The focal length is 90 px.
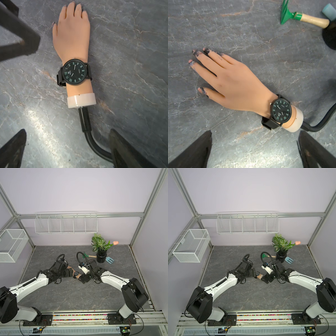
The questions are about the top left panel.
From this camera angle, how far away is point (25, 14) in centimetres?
24.4

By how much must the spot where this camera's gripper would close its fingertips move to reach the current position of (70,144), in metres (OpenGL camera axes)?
(-0.007, -0.054, -0.078)

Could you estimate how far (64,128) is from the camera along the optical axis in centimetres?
17.9

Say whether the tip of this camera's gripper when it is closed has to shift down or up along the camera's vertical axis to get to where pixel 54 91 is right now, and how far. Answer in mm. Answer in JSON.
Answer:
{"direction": "up", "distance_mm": 35}

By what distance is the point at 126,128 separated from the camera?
17.8 centimetres

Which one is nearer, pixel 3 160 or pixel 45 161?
pixel 3 160

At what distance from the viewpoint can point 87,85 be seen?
15.4 centimetres

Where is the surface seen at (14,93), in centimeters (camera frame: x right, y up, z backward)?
(-16.3, -2.1, -19.5)

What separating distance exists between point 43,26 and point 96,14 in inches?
5.35

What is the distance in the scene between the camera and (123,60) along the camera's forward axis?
0.670 feet

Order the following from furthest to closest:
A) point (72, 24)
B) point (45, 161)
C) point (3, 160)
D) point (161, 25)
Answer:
point (161, 25) > point (72, 24) > point (45, 161) > point (3, 160)

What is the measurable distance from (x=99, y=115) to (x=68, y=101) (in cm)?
6.6

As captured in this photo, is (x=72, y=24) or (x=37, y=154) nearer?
(x=37, y=154)

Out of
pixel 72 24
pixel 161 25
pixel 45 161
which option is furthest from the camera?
pixel 161 25

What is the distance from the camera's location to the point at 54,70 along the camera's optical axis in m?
0.204

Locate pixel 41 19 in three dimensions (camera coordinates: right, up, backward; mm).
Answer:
(-116, 167, -238)

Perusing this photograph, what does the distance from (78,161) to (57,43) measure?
0.210 metres

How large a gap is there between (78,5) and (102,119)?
0.761 ft

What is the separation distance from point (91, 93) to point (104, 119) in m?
0.061

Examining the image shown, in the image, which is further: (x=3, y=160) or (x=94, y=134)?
(x=94, y=134)

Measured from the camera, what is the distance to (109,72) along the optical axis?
0.656ft

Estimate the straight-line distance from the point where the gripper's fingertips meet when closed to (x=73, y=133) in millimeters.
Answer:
90

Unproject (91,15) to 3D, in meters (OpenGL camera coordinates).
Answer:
(0.017, 0.154, -0.232)

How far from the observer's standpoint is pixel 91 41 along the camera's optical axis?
216 millimetres

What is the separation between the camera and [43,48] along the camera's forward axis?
8.57 inches

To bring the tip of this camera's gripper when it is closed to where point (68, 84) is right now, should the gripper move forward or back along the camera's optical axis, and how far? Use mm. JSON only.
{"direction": "forward", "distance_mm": 57}
